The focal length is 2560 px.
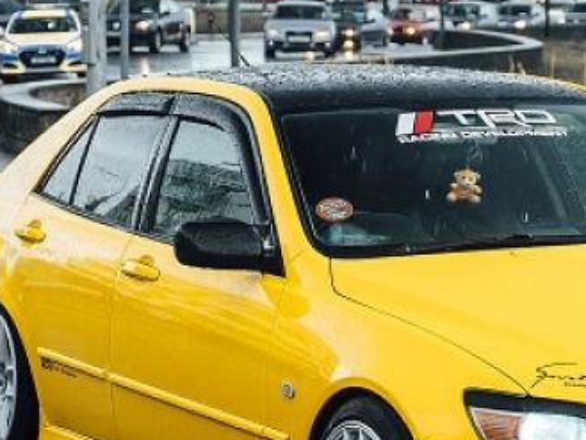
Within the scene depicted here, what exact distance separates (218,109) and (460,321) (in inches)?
69.3

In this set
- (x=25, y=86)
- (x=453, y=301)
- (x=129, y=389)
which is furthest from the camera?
(x=25, y=86)

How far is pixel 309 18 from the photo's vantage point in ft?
202

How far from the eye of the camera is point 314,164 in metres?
7.59

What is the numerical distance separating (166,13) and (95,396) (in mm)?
58469

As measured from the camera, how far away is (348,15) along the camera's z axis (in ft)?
231

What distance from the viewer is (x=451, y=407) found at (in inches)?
246

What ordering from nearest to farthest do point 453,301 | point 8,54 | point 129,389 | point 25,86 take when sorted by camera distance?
1. point 453,301
2. point 129,389
3. point 25,86
4. point 8,54

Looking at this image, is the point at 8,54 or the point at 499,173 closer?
the point at 499,173

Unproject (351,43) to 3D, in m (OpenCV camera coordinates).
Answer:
(1.42, -4.27, 61.89)

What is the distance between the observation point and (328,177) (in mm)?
7546

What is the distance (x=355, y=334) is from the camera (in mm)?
6740

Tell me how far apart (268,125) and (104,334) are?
0.93m

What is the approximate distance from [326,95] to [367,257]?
86 cm

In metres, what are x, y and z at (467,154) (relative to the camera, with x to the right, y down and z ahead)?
(0.52, -0.20, 7.68)

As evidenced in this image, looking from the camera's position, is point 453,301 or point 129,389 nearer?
point 453,301

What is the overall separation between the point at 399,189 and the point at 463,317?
1012mm

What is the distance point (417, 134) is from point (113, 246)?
1.15 meters

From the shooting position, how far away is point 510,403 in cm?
617

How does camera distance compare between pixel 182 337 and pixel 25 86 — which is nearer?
pixel 182 337

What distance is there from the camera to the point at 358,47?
66166mm

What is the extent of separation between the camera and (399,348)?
6.54 meters

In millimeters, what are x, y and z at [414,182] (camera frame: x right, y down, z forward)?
(358, -111, 7557)
